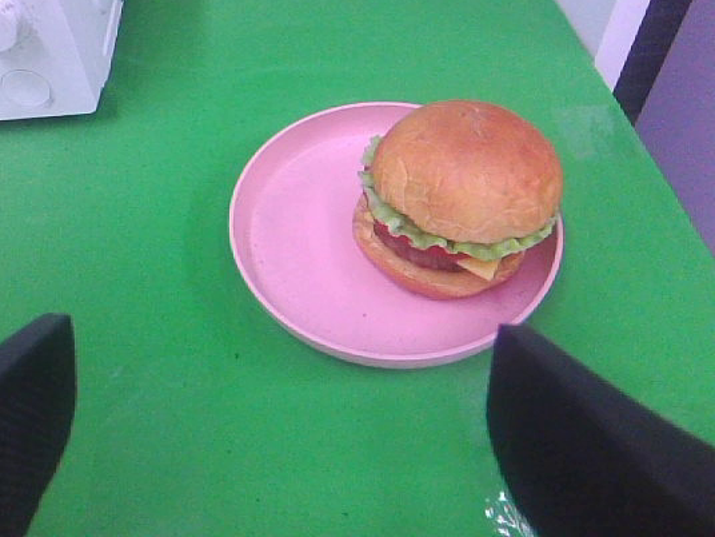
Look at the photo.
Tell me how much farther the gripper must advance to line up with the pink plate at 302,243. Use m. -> Roughly 0.299 m.
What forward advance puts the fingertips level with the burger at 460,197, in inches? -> That'd be 8.8 in.
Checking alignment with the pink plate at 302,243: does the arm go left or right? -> Right for the pink plate at 302,243.
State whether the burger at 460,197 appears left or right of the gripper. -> right
